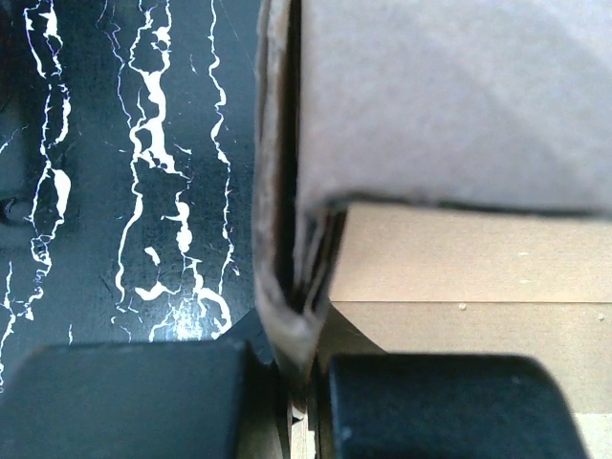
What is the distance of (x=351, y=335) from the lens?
0.083 m

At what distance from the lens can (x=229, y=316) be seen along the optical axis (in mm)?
208

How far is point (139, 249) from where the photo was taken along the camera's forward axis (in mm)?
208

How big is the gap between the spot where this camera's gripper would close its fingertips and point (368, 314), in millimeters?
69

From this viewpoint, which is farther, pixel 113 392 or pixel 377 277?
pixel 377 277

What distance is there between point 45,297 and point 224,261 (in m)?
0.099

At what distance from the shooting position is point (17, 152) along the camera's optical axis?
21.0 centimetres

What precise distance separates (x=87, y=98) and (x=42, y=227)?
7.8 centimetres

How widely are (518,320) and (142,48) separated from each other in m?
0.266

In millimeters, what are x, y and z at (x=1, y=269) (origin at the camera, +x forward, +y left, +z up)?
(203, 169, -20)

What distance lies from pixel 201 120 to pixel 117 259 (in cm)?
9.3

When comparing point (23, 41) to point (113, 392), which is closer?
point (113, 392)

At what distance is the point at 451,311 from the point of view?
202 millimetres

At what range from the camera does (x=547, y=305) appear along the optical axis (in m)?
0.200

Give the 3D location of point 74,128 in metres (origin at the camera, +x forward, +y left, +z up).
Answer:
(0.213, 0.135, 0.060)

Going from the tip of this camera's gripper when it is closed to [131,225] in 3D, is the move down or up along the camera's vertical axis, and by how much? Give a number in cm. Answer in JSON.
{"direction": "up", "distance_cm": 2.4}

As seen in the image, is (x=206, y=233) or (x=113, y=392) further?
(x=206, y=233)

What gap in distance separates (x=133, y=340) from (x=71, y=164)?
10.6 cm

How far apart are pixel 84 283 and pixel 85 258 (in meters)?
0.014

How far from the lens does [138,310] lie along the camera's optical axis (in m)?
0.205

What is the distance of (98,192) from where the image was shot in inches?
8.27

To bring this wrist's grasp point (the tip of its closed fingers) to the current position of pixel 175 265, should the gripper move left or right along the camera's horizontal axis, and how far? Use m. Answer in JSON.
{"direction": "left", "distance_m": 0.072}

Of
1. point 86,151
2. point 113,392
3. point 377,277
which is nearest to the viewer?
point 113,392

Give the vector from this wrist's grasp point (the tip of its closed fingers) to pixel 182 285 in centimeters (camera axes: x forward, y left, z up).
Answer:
(5.9, 6.8, -1.0)

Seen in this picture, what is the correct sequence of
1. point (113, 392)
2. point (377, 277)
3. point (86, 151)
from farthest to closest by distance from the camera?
point (86, 151) → point (377, 277) → point (113, 392)

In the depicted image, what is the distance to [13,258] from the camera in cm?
20.4

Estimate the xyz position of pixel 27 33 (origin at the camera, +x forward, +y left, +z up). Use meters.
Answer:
(0.217, 0.164, 0.117)
